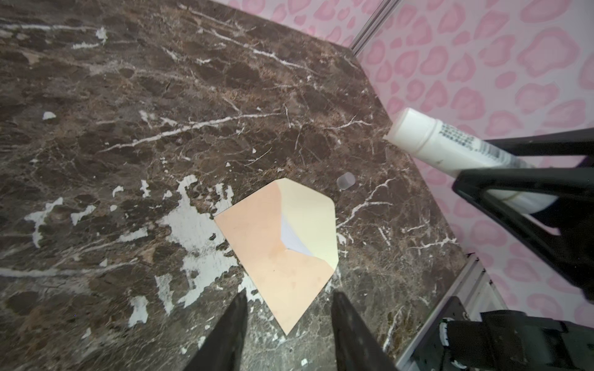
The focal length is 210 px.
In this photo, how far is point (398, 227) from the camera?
452 millimetres

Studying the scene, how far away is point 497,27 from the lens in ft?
1.621

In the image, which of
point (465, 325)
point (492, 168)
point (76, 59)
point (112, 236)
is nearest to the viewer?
point (492, 168)

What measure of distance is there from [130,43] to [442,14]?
0.744 meters

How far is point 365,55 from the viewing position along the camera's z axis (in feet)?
2.463

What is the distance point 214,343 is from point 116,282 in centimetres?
19.3

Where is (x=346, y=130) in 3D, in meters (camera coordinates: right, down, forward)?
(0.140, -0.124, 0.503)

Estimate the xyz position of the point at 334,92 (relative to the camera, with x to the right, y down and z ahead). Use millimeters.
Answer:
(120, -225, 544)

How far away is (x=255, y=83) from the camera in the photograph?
0.402m

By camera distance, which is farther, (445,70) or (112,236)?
(445,70)

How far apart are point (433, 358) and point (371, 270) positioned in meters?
0.159

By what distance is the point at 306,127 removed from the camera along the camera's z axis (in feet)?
1.402

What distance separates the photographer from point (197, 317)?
0.214m

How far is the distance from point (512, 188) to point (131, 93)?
0.383m

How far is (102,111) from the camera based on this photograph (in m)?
0.247

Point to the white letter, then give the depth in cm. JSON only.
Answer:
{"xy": [294, 236], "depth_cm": 30.6}

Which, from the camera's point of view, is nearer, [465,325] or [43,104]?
[43,104]

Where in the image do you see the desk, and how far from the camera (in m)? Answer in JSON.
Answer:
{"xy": [161, 128], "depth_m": 0.274}

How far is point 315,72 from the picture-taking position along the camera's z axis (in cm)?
53.4
